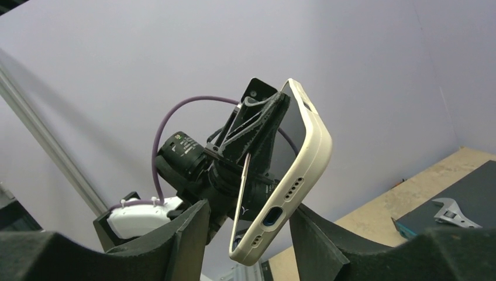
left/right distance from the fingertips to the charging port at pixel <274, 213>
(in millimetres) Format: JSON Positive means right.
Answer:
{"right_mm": 11}
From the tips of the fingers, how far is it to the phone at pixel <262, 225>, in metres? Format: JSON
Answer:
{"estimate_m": 0.045}
